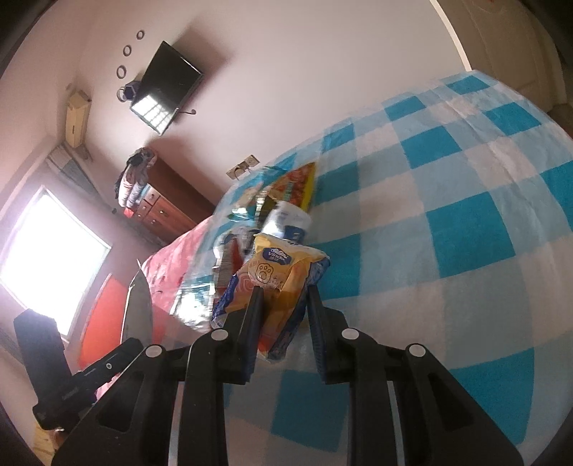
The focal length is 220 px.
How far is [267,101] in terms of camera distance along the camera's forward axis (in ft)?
3.991

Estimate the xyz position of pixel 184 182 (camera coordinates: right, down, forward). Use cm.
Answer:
(-104.0, -54.8, 198.4)

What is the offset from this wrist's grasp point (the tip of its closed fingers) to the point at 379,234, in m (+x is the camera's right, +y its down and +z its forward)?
(0.071, -0.038, 0.035)

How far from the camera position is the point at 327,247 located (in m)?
0.196

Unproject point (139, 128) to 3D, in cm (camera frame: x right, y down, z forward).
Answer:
(-138.5, -101.3, 152.0)

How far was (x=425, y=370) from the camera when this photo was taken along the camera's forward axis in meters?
0.054

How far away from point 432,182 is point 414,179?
1.8cm

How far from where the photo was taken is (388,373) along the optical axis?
0.214ft

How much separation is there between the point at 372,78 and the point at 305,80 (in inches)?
15.33

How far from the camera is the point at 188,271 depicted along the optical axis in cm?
38.7

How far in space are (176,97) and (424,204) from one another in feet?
5.431

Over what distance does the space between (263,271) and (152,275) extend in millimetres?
1212

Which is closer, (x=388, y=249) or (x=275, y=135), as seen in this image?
(x=388, y=249)

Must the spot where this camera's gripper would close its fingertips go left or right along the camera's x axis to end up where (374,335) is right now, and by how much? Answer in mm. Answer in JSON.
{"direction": "right", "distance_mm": 53}

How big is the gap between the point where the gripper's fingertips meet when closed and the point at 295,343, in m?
0.054

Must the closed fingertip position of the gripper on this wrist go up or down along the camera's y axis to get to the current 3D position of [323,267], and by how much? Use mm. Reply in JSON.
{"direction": "up", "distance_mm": 20}

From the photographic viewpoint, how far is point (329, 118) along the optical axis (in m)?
1.230

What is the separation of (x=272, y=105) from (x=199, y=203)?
1.273 metres

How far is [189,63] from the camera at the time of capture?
0.952 m

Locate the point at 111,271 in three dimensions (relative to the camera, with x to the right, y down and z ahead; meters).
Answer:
(-2.189, 0.424, 2.066)

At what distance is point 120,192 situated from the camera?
168.6cm

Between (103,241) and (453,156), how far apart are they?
10.195 feet

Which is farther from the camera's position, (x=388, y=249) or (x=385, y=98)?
(x=385, y=98)

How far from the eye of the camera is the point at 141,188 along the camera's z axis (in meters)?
1.654

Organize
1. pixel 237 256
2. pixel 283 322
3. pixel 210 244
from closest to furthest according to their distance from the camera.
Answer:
1. pixel 283 322
2. pixel 237 256
3. pixel 210 244

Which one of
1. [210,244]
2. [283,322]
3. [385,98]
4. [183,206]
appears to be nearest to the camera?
[283,322]
